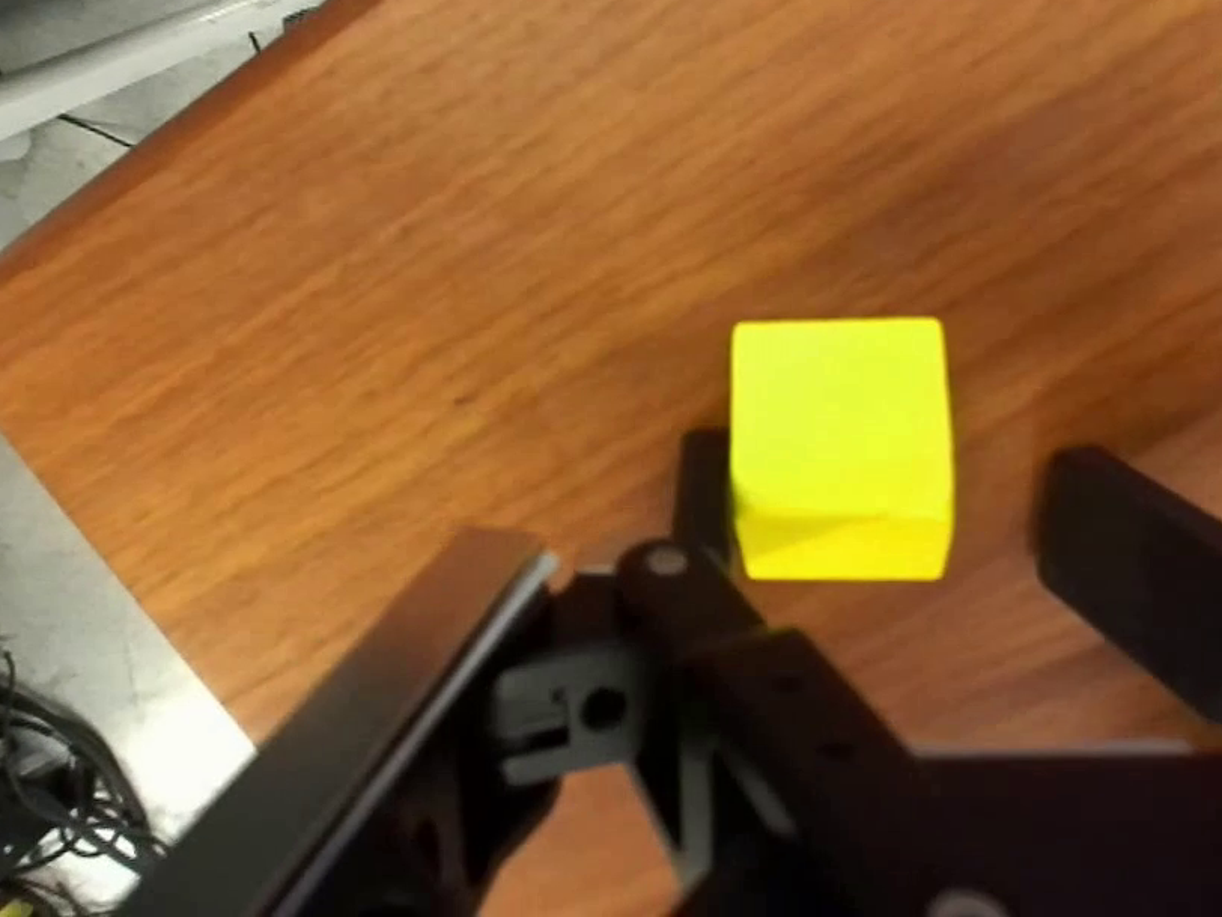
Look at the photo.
The true width of the small yellow cube-shaped block at (840, 435) is 3 cm.
The small yellow cube-shaped block at (840, 435) sits 15 cm from the camera.
